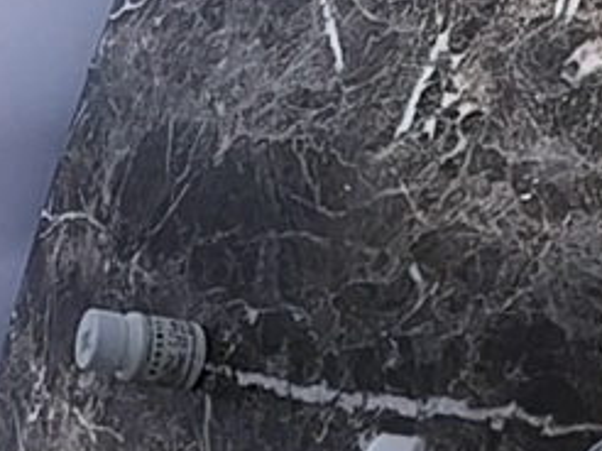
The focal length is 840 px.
(1) I'd like to know the width of the small white bottle. Measure in millimetres.
Solution: About 27 millimeters
(2) If you measured the small white bottle with a tape, what would you get along its longest side (millimetres)?
Solution: About 55 millimeters
(3) The small white bottle — depth (millimetres)?
Solution: About 336 millimeters
